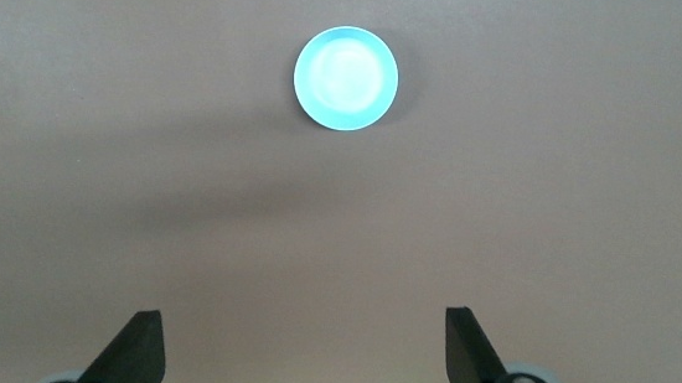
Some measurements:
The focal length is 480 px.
Width-wise, the blue bowl located at [346, 68] comes in at 0.122 metres.
The camera's distance to the blue bowl located at [346, 68] comes out to 0.589 metres.
